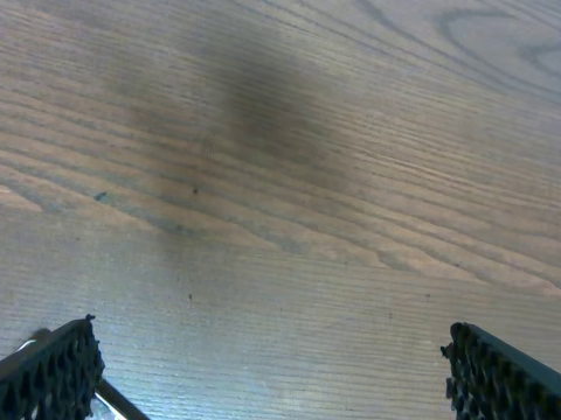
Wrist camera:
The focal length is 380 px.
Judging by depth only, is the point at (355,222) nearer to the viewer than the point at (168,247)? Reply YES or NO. NO
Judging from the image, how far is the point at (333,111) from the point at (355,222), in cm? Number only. 9.6
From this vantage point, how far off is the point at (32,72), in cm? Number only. 26.2
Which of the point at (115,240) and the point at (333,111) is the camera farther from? point at (333,111)
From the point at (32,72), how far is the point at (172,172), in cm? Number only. 11.7
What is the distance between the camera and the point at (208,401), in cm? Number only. 24.9
